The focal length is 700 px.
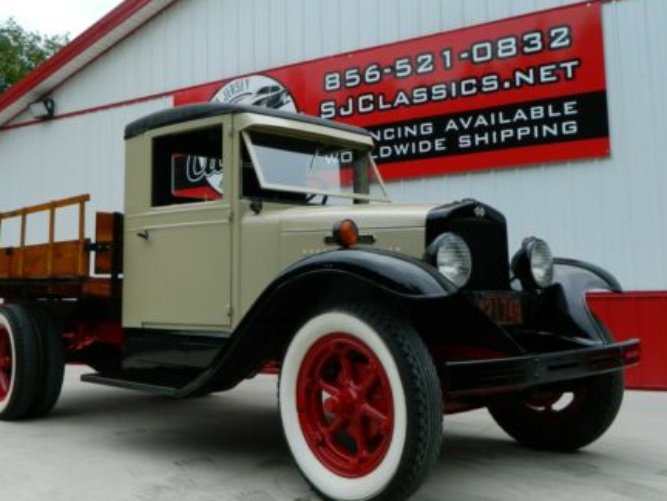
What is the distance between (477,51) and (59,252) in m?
4.83

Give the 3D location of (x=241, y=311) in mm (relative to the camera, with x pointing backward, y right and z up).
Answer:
(-3859, -505, -333)

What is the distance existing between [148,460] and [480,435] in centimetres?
209

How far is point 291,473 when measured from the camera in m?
3.60

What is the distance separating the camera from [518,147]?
23.4ft

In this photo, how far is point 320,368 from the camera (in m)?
3.22

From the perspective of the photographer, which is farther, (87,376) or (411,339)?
(87,376)

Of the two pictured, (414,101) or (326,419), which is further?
(414,101)

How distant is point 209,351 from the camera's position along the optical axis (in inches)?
151

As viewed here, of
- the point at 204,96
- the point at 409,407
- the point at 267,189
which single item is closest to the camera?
the point at 409,407

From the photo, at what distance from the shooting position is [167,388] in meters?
3.78

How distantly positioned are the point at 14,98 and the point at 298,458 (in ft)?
33.0

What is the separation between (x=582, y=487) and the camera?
3.33 m

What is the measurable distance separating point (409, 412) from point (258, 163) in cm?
179

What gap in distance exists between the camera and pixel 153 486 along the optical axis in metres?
3.36

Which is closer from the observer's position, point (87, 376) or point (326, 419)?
point (326, 419)

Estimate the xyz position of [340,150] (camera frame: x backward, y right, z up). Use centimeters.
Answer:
(-451, 4, 65)

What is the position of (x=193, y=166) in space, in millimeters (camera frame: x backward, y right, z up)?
(-4400, -886, 534)

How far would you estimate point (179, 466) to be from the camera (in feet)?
12.3

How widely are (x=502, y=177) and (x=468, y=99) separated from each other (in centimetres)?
93

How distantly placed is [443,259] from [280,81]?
618 cm

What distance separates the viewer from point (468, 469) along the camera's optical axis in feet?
12.0

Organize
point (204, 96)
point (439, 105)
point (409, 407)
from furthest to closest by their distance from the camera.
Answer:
point (204, 96) > point (439, 105) > point (409, 407)
